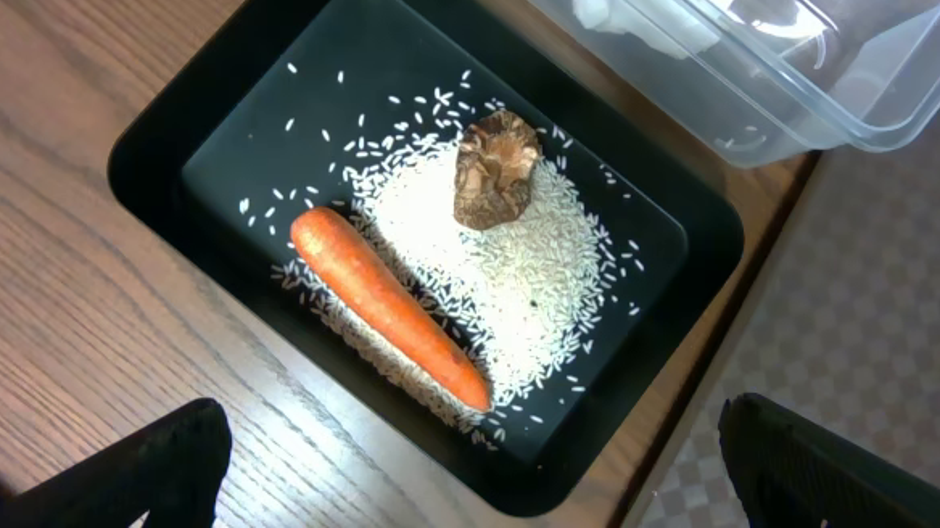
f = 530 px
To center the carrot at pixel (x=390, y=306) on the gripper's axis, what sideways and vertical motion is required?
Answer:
0.042 m to the left / 0.072 m down.
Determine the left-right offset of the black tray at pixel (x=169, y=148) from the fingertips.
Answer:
0.160 m to the left.
